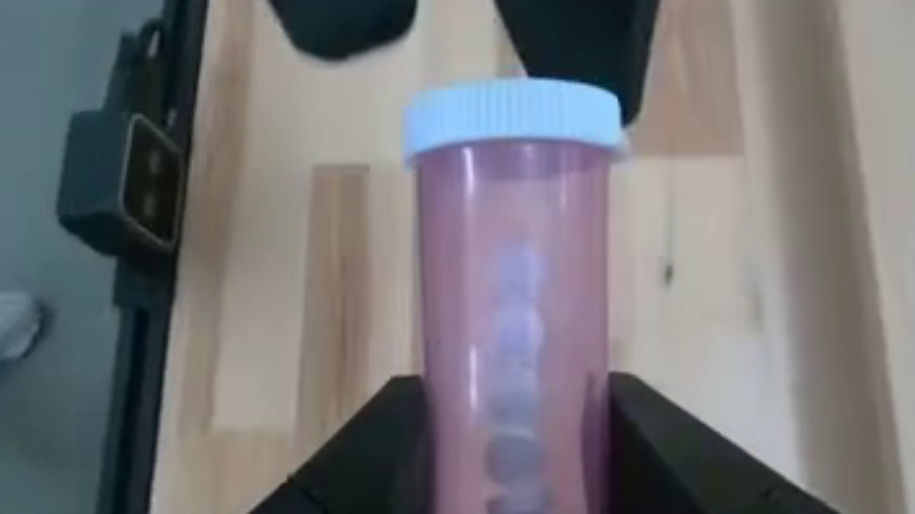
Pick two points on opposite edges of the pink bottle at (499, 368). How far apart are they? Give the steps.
Real size ≈ 2.1 cm
Edge pixels: (422, 368), (606, 368)
Apparent size = 606 - 422 = 184 px
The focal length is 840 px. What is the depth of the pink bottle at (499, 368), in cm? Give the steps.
Distance from the camera = focal length * real size / apparent size = 840 * 2.1 / 184 = 9.6 cm
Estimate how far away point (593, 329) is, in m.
0.09
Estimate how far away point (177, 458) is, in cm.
32.1
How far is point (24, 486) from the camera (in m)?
1.14
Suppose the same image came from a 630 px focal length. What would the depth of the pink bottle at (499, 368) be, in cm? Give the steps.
Distance from the camera = focal length * real size / apparent size = 630 * 2.1 / 184 = 7.2 cm
